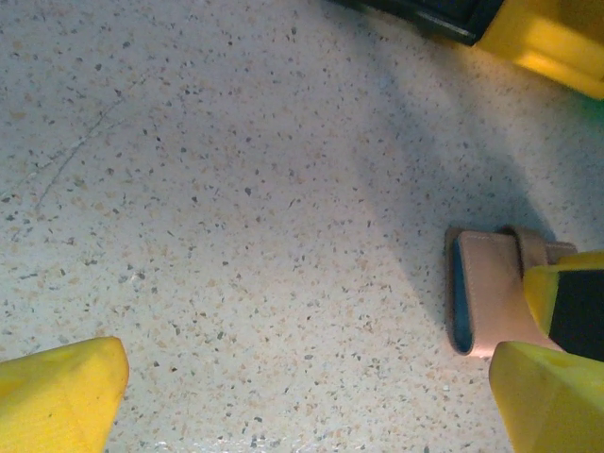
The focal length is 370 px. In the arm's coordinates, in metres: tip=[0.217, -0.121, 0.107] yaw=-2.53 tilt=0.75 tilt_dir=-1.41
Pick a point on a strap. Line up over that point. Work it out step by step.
Strap: at (529, 241)
Where the gripper would land: (235, 329)
Gap right in the image: about 0.179 m
Gap up in the image: about 0.049 m
Image right, in the arm's axes = (cos(yaw), sin(yaw)) = (cos(-2.53), sin(-2.53)) = (-0.819, -0.574)
Image up, in the arm's axes = (-sin(yaw), cos(yaw)) = (0.574, -0.819)
Move = gap right * image right + gap up * image up = 0.179 * (-0.819, -0.574) + 0.049 * (0.574, -0.819) = (-0.118, -0.143) m
Goal = tip + move = (0.217, -0.121) + (-0.118, -0.143) = (0.099, -0.264) m
Distance to move = sqrt((-0.118)^2 + (-0.143)^2) = 0.185 m
Lined up already (within 0.02 m)? 0.185 >= 0.02, so no
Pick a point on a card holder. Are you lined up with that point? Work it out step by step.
Card holder: at (487, 263)
Where the gripper would land: (235, 329)
Gap right in the image: about 0.148 m
Gap up in the image: about 0.035 m
Image right, in the arm's axes = (cos(yaw), sin(yaw)) = (cos(-2.53), sin(-2.53)) = (-0.819, -0.574)
Image up, in the arm's axes = (-sin(yaw), cos(yaw)) = (0.574, -0.819)
Move = gap right * image right + gap up * image up = 0.148 * (-0.819, -0.574) + 0.035 * (0.574, -0.819) = (-0.101, -0.114) m
Goal = tip + move = (0.217, -0.121) + (-0.101, -0.114) = (0.116, -0.235) m
Distance to move = sqrt((-0.101)^2 + (-0.114)^2) = 0.152 m
Lined up (within 0.02 m)? 0.152 >= 0.02, so no
